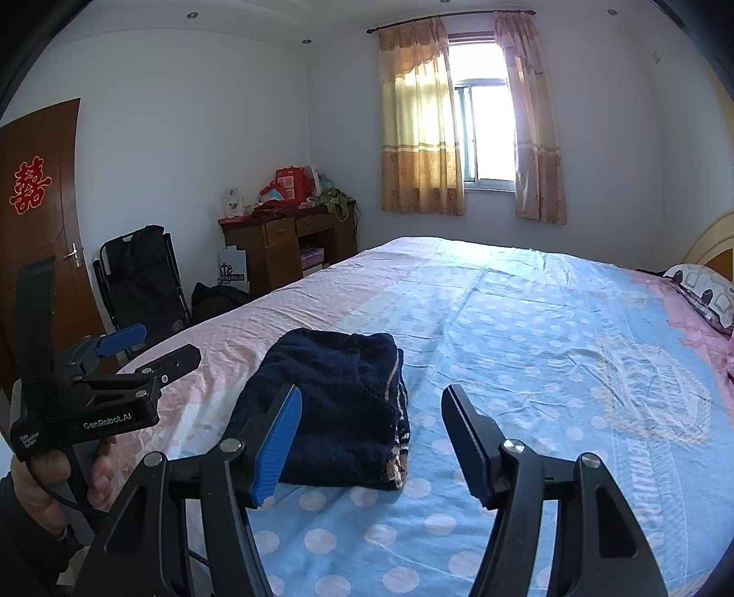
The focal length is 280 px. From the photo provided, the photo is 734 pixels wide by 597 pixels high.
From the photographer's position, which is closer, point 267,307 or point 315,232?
point 267,307

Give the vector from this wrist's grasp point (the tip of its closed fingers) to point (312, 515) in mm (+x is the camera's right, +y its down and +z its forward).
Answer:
(-59, 162, 100)

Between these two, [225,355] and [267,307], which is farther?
[267,307]

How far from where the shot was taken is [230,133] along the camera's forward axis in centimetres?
182.2

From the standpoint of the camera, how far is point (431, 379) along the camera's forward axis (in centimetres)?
42.1

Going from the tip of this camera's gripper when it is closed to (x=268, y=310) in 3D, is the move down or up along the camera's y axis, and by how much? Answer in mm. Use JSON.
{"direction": "up", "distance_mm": 54}

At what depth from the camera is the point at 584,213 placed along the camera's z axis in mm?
1570

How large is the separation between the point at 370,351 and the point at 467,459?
1.092 ft

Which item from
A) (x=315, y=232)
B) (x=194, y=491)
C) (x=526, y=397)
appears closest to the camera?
(x=194, y=491)

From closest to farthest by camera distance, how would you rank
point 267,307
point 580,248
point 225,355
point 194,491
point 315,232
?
point 194,491
point 225,355
point 267,307
point 580,248
point 315,232

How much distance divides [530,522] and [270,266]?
2081 mm

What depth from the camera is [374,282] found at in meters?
0.87

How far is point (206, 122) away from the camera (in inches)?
62.95

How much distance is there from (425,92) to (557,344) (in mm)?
2351

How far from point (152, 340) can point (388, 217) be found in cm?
223.0

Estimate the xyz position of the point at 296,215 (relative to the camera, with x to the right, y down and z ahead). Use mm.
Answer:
(-573, -789, 2051)

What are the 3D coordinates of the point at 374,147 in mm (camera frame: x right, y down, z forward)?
(41, -1574, 2293)

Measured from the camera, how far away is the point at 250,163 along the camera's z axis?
2093 millimetres

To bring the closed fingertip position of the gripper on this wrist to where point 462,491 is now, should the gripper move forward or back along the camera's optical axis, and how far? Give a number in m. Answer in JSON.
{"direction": "forward", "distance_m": 0.115}

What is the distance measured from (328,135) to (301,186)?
27.36 inches

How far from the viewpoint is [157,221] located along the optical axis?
1534mm

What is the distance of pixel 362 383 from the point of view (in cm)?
34.8

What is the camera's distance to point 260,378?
0.35 m

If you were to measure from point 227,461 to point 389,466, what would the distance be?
0.702ft

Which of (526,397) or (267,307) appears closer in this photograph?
(526,397)

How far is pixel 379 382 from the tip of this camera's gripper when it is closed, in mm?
217

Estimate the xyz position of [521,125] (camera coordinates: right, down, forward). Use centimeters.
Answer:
(111.9, -141.5, 150.8)
